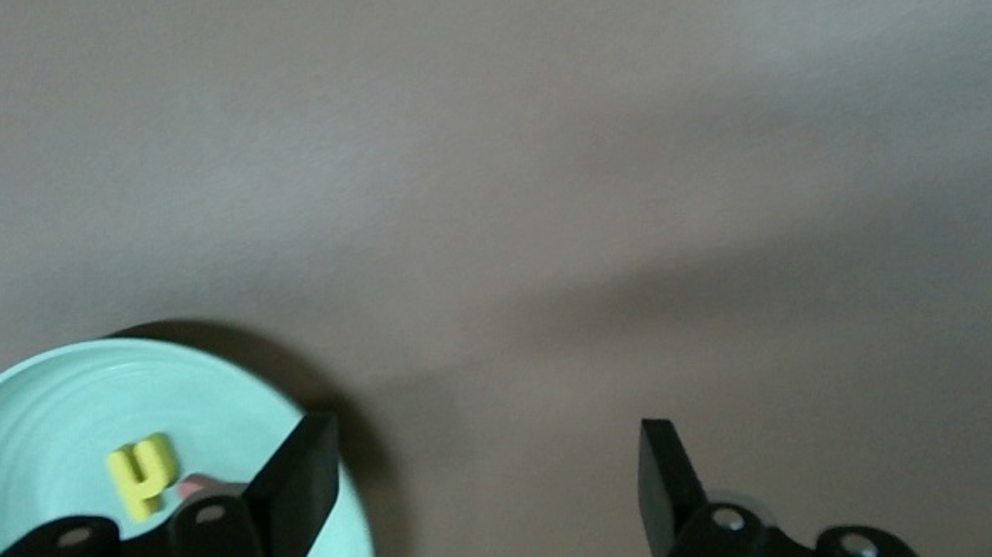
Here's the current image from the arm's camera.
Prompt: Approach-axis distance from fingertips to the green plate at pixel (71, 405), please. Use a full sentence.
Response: Looking down the gripper's axis, the fingertips are behind the green plate at pixel (71, 405) by 0.119 metres.

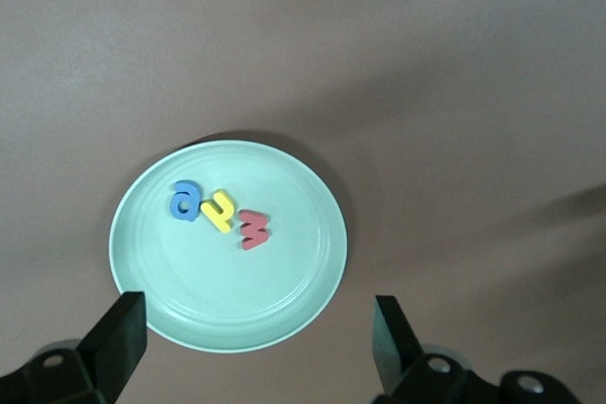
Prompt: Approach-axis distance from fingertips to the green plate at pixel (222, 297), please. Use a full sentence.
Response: Looking down the gripper's axis, the fingertips are behind the green plate at pixel (222, 297) by 0.230 metres.

